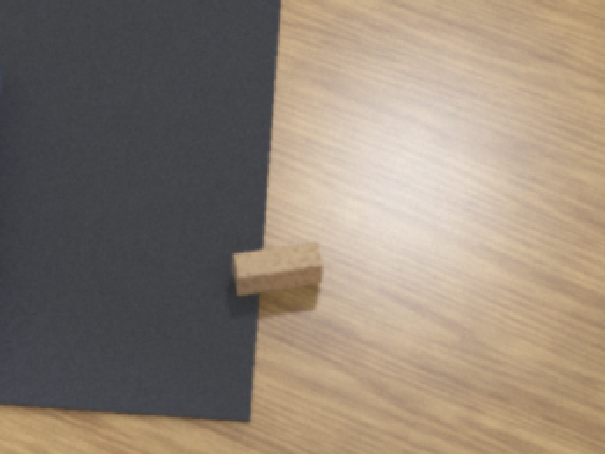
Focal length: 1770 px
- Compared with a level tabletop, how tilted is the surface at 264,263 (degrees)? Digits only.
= 1
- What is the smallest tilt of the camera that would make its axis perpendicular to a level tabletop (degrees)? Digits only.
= 33
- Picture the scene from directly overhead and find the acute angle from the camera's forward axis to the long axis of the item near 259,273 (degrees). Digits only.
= 74
